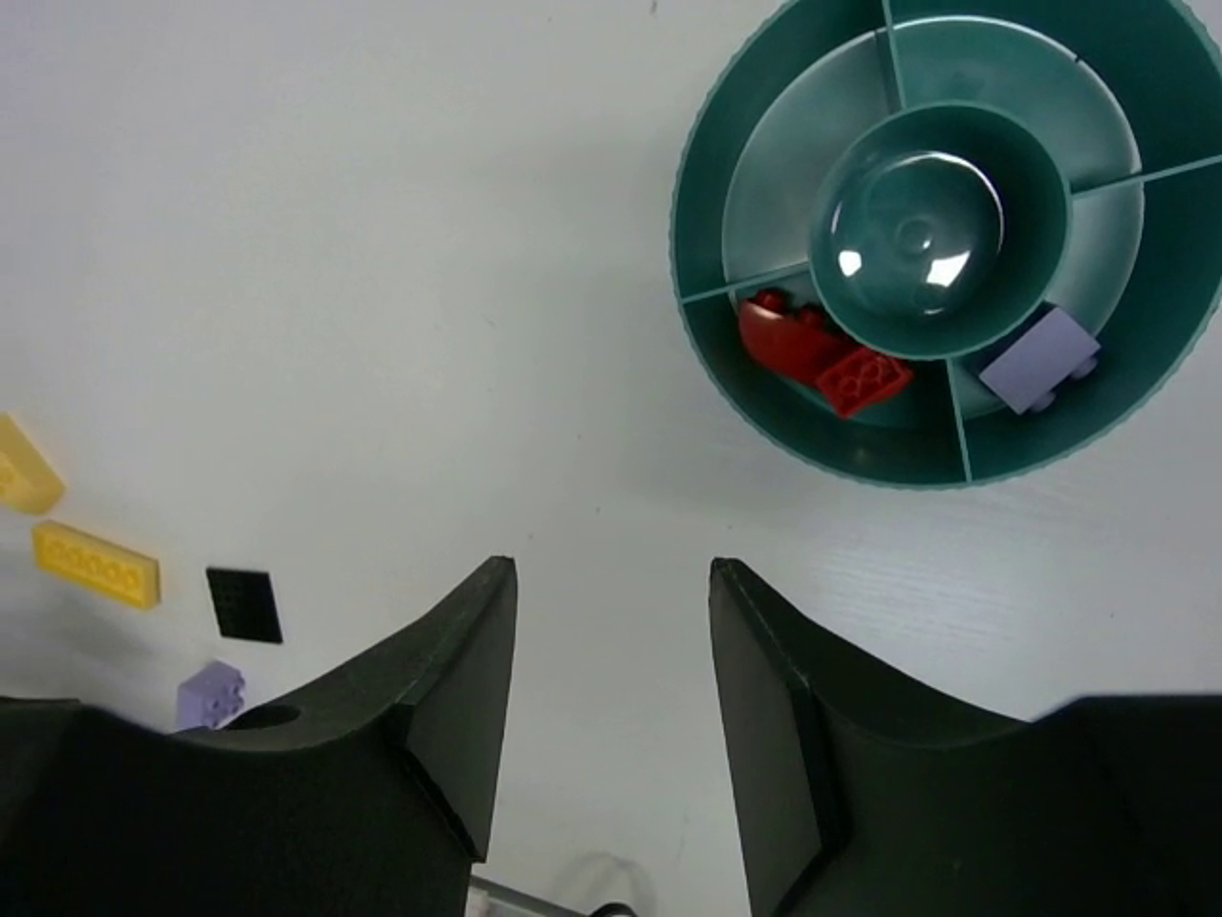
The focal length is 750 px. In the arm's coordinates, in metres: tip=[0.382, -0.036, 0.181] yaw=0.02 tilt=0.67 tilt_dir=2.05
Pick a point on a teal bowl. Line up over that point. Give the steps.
Teal bowl: pixel (1146, 115)
Spot straight below the gripper: (761, 403)
Offset right in the picture: about 0.118 m
Offset up in the picture: about 0.104 m
Picture right, in the arm's axes = (cos(yaw), sin(yaw)) = (cos(0.02), sin(0.02)) = (1.000, 0.020)
Picture up, in the arm's axes = (-sin(yaw), cos(yaw)) = (-0.020, 1.000)
Move = offset right * picture right + offset up * picture up = 0.118 * (1.000, 0.020) + 0.104 * (-0.020, 1.000) = (0.116, 0.106) m
Goal = tip + move = (0.382, -0.036) + (0.116, 0.106) = (0.498, 0.070) m
Distance to move = sqrt(0.116^2 + 0.106^2) = 0.157 m
Lined up before moving (within 0.02 m)? 0.157 >= 0.02, so no
